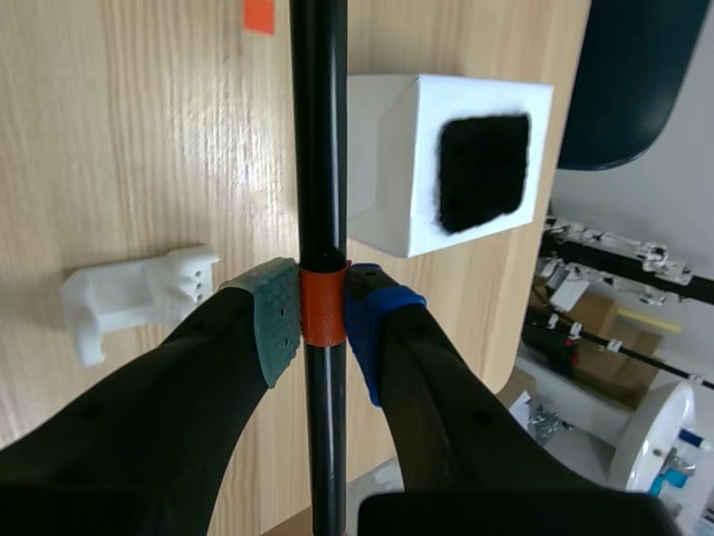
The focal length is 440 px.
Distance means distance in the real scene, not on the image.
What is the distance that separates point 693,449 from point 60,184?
2.474 m

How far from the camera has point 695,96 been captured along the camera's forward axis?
4.374 ft

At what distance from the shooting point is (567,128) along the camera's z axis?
1.762ft

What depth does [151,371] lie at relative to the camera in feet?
0.229

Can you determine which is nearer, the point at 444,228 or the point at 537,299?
the point at 444,228

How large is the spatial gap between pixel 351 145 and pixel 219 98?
9.3 centimetres

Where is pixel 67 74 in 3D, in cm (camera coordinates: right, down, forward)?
(-14.4, -9.3, 20.8)

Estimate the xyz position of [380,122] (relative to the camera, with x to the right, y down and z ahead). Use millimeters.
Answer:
(11, -92, 279)

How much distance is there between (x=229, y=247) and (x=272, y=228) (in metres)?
0.034

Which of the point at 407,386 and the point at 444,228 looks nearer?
the point at 407,386

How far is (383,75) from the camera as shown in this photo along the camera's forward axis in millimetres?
271

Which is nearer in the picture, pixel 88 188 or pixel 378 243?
pixel 88 188

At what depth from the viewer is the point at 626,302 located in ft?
6.672

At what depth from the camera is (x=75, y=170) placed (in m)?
0.223

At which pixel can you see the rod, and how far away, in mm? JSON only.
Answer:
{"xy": [318, 134], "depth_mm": 93}

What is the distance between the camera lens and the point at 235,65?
25.6cm

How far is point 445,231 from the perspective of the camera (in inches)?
11.81

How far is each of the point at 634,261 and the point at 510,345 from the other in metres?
1.285
